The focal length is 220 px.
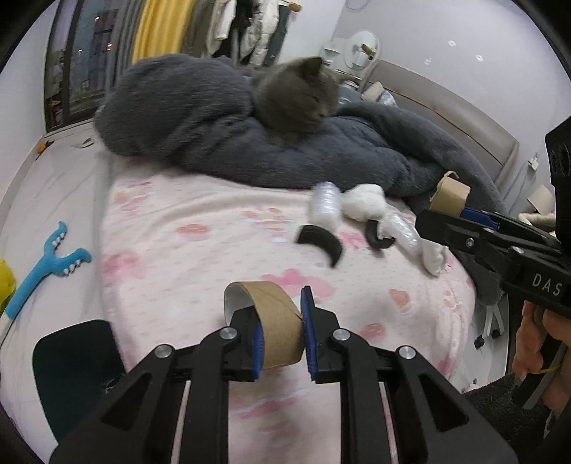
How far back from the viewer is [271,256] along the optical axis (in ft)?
0.649

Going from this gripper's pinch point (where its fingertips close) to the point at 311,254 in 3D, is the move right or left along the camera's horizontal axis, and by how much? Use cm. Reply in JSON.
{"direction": "right", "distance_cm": 2.7}

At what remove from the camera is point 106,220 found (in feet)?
0.605

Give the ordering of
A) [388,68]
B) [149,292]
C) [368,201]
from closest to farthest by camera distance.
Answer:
[149,292] < [368,201] < [388,68]

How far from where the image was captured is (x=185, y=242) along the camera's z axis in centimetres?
18.0

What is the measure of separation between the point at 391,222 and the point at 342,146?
141 millimetres

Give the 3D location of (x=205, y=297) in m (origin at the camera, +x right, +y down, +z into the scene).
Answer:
(-0.058, 0.044, 0.150)

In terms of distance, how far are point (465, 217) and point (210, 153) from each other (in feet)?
0.912

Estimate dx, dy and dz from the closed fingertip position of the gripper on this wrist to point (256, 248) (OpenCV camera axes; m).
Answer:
(-0.025, -0.024, 0.069)

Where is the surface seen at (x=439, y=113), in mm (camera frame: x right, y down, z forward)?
(1263, -1002, 1237)

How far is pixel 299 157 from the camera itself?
0.979 feet

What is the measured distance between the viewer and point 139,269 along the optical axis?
0.154 metres

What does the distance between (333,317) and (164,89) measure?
0.269 metres

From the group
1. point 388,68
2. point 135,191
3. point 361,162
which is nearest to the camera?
point 135,191

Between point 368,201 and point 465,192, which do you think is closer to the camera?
point 465,192

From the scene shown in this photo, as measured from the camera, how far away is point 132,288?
14.3 cm

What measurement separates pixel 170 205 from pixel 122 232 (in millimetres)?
58

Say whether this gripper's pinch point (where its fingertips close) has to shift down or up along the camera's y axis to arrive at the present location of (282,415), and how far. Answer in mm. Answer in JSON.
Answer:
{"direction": "down", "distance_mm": 78}

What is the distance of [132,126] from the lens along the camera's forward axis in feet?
0.615

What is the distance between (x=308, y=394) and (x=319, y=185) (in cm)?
23.7

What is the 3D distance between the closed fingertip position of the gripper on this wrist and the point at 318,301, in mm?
55

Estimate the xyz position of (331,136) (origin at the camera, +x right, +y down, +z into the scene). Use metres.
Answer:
(0.077, -0.164, 0.327)

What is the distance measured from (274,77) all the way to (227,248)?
26.6cm

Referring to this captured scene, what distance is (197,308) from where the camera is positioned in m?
0.142

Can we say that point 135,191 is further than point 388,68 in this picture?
No

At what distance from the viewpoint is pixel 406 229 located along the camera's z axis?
0.273 meters
